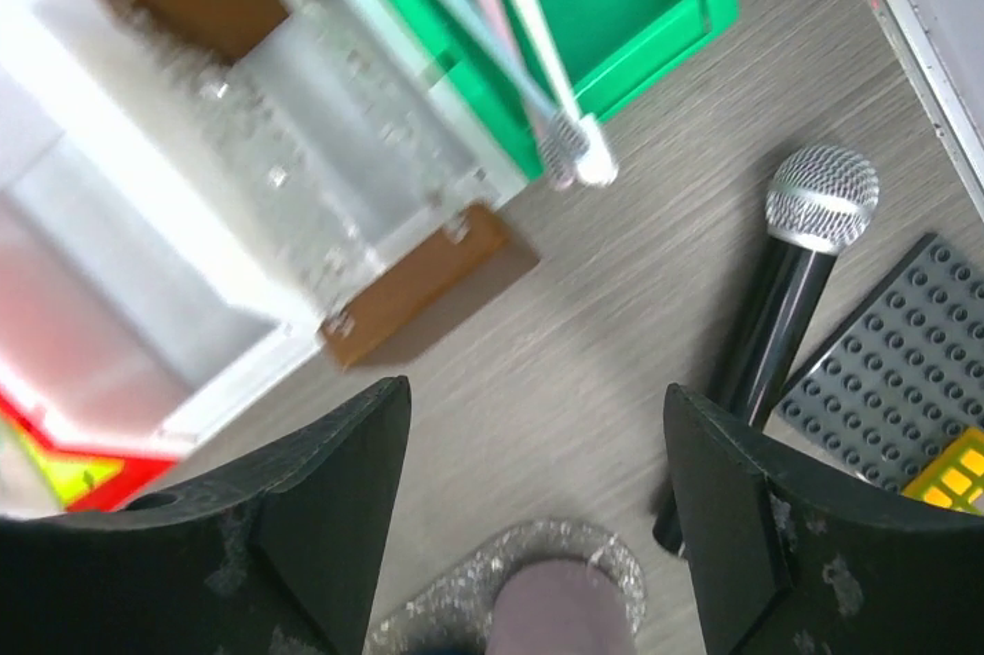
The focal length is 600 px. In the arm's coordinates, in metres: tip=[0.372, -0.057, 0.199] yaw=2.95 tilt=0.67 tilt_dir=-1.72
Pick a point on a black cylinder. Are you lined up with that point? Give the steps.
Black cylinder: pixel (774, 317)
Spot straight below the gripper: (550, 285)
Gap right in the picture ~ 0.113 m
Gap up in the picture ~ -0.011 m
Picture right, in the arm's axes = (cos(yaw), sin(yaw)) = (cos(2.95), sin(2.95)) = (-0.982, 0.190)
Picture up, in the arm's axes = (-sin(yaw), cos(yaw)) = (-0.190, -0.982)
Move = gap right * picture right + gap up * picture up = 0.113 * (-0.982, 0.190) + (-0.011) * (-0.190, -0.982) = (-0.109, 0.032) m
New position = tip + move = (0.372, -0.057) + (-0.109, 0.032) = (0.263, -0.025) m
Distance to move = sqrt((-0.109)**2 + 0.032**2) = 0.114 m
Lined up (within 0.02 m)? 0.114 >= 0.02, so no
